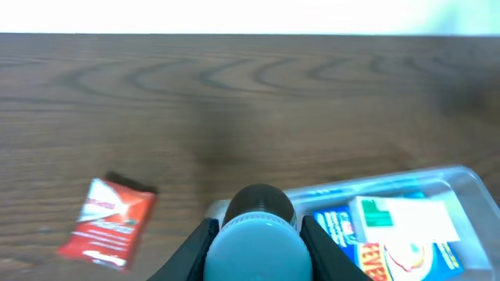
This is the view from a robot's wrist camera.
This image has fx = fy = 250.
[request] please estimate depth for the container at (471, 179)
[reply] 29.0 centimetres.
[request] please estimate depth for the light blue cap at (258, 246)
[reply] 7.0 centimetres.
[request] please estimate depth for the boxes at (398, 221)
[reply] 29.4 centimetres.
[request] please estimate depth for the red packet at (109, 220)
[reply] 26.6 centimetres.
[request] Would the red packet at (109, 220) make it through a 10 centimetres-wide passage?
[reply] Yes.
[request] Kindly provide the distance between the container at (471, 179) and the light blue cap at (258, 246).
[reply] 33.5 centimetres.
